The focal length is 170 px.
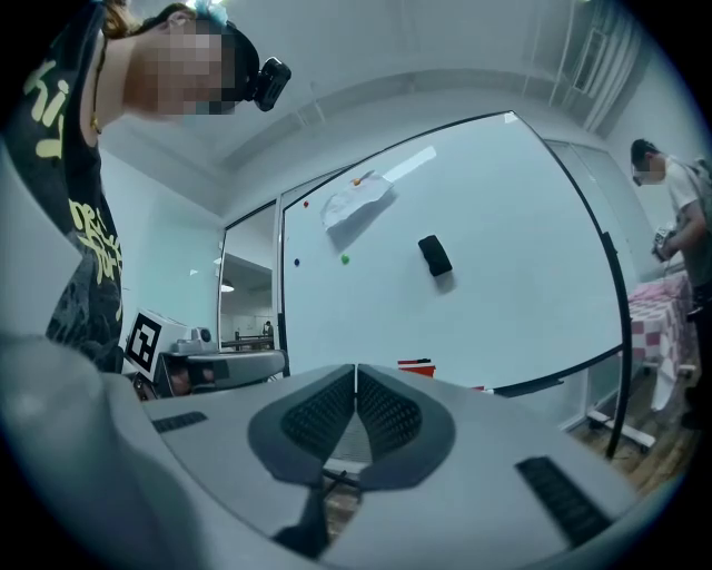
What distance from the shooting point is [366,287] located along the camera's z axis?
0.526m

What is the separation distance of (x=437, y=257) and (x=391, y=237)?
0.547ft

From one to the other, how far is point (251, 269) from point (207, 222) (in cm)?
80.0

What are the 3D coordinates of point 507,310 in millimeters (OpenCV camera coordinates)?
(372, 61, 323)

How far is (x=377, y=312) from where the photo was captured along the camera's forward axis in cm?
49.4

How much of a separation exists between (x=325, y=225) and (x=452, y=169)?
491 millimetres

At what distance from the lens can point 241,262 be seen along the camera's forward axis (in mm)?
1718

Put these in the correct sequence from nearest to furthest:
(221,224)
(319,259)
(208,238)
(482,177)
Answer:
(482,177), (319,259), (208,238), (221,224)

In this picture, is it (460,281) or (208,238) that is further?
(208,238)

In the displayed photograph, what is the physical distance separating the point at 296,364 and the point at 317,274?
0.376m

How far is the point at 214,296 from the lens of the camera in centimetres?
141.4

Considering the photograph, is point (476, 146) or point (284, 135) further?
point (284, 135)

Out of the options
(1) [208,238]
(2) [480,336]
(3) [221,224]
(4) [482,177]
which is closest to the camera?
(2) [480,336]

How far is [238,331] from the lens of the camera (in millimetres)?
1591

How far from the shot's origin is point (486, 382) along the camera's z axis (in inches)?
12.29

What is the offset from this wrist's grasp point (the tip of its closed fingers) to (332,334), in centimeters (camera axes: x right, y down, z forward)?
(-7.1, 11.8, 45.7)

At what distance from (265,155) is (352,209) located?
7.302ft

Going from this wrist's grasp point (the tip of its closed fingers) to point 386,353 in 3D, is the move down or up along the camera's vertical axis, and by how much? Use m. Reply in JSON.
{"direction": "down", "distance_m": 0.144}

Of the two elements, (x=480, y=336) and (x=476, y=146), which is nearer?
(x=480, y=336)

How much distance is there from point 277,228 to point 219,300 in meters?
0.959

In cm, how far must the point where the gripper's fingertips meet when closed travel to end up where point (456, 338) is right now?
38.5

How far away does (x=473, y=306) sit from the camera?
1.205ft

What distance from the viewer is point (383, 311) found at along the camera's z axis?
485 millimetres

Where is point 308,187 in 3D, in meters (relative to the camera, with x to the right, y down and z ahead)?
(-0.420, -0.889, 1.383)

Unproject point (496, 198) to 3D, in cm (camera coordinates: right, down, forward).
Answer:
(40.7, -24.7, 36.5)

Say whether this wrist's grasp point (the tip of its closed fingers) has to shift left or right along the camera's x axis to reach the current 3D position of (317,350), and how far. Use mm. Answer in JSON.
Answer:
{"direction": "left", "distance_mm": 128}

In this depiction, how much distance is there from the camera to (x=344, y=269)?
22.87 inches
